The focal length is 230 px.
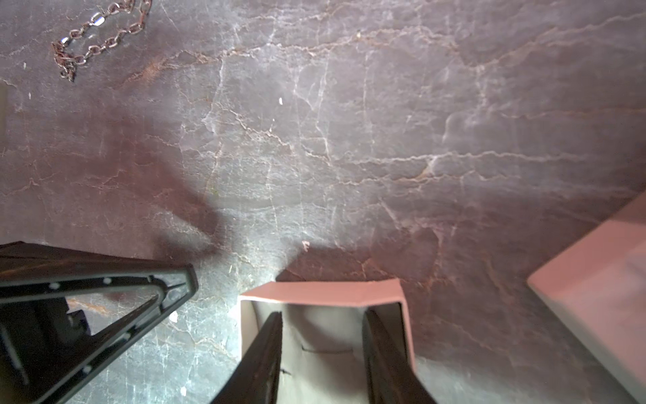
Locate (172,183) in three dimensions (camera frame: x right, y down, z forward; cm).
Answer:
(-10.0, -0.9, 15.4)

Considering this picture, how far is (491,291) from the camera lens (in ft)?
0.34

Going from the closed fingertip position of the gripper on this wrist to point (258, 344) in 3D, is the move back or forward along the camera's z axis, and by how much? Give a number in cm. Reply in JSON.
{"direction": "back", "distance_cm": 2.0}

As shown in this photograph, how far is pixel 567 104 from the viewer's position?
9.7cm

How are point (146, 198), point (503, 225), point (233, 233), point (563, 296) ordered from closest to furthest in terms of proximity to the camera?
point (563, 296)
point (503, 225)
point (233, 233)
point (146, 198)

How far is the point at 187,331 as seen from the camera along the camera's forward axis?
14.6 cm

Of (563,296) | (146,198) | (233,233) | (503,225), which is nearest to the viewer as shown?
(563,296)

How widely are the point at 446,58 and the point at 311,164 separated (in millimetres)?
83

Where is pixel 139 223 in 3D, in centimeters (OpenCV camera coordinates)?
(-12.7, 1.7, 16.1)

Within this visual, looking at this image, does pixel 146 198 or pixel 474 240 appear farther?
pixel 146 198

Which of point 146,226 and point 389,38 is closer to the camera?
point 389,38

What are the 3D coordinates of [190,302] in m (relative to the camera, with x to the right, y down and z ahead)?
(-0.083, 0.063, 0.146)

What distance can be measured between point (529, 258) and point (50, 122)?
13.55 inches

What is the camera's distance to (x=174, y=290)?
4.51 inches

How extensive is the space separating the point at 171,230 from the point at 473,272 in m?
0.18

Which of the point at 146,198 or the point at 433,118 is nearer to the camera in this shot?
the point at 433,118

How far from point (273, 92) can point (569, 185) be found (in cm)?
15.0

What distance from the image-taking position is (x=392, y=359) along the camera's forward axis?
0.234 feet

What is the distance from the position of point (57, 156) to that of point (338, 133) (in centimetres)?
23.9

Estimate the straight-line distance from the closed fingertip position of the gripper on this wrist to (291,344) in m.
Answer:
0.02

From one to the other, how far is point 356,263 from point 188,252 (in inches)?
4.30

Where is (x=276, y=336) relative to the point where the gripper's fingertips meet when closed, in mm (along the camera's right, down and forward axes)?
(-17, -1, -9)

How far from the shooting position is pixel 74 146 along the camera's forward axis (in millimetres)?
183

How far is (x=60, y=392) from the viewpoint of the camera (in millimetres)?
91

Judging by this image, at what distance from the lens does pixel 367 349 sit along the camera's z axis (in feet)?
0.29

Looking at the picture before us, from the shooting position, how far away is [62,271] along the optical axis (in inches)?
3.57

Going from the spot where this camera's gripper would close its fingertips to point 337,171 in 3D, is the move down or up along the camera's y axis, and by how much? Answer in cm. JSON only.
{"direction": "up", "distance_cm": 6.4}
